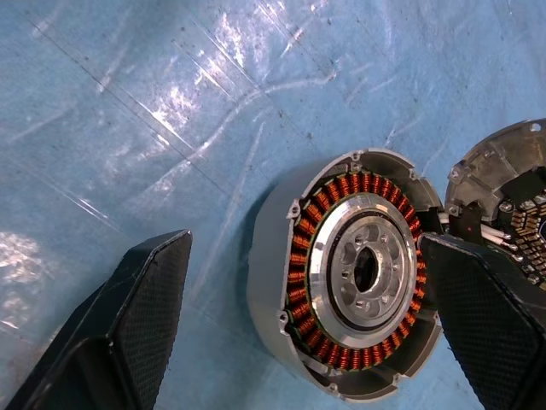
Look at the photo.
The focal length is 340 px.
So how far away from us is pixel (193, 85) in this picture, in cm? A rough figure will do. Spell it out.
Thirteen centimetres.
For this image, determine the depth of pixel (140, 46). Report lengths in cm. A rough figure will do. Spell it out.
Twelve centimetres.
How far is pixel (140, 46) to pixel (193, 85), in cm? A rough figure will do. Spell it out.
Two centimetres.
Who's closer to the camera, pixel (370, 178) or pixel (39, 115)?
Pixel (39, 115).
